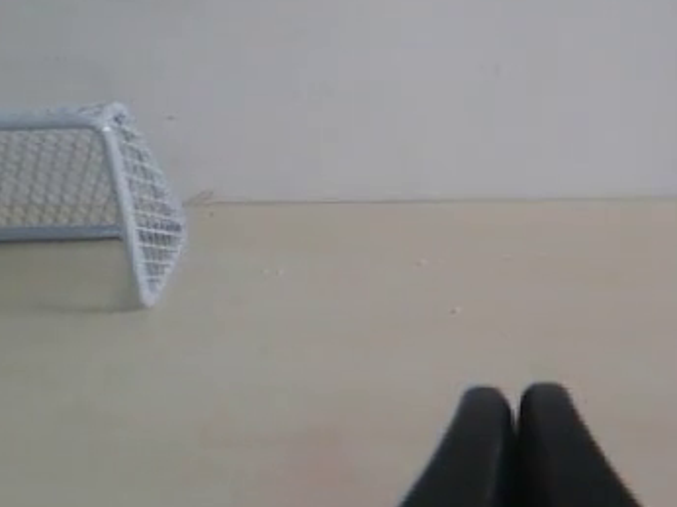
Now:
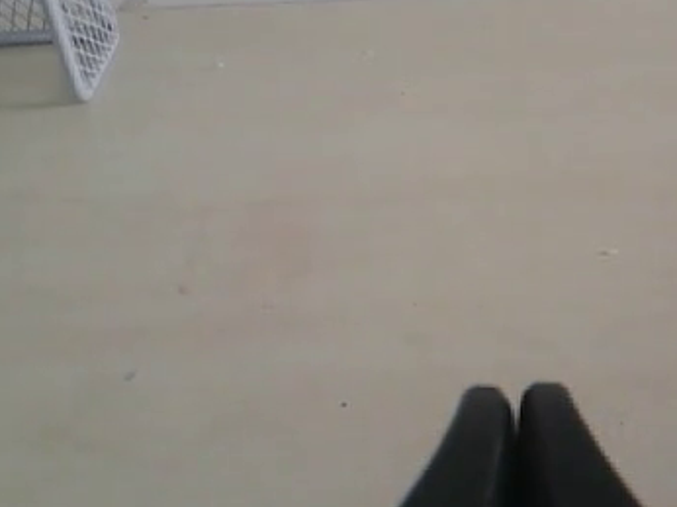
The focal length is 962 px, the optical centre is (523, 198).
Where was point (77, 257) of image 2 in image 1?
[131, 490]
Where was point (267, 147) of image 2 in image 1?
[320, 369]
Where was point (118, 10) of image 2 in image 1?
[186, 206]
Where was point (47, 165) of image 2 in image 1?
[109, 380]
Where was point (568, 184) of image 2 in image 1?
[614, 430]
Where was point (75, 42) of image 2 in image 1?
[145, 251]
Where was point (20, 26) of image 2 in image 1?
[93, 222]
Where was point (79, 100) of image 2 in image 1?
[142, 306]
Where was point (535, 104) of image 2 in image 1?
[582, 332]
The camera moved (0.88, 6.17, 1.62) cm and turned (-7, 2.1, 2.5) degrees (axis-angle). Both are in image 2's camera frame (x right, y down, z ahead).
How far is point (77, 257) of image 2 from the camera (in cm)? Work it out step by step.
Match in image 1: (131, 490)
Lens distortion: small
Corrected for the turn = (131, 490) rotated by (7, -2.1, -2.5) degrees = (112, 386)
Shift in y = 386 - 257 = 129 px
Pixels from centre = 386 - 198 = 188 px
Depth = (focal length · move down - pixels from centre · move ahead) / shift = (962 · 6.17 - 188 · 1.62) / 129 = (5935.54 - 304.56) / 129 = 5630.98 / 129 = 43.7 cm
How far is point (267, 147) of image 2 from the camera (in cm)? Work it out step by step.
Match in image 1: (320, 369)
Lens distortion: small
Corrected for the turn = (320, 369) rotated by (7, -2.1, -2.5) degrees = (291, 260)
Shift in y = 260 - 147 = 113 px
Pixels from centre = 260 - 198 = 62 px
Depth = (focal length · move down - pixels from centre · move ahead) / shift = (962 · 6.17 - 62 · 1.62) / 113 = (5935.54 - 100.44) / 113 = 5835.1 / 113 = 51.6 cm
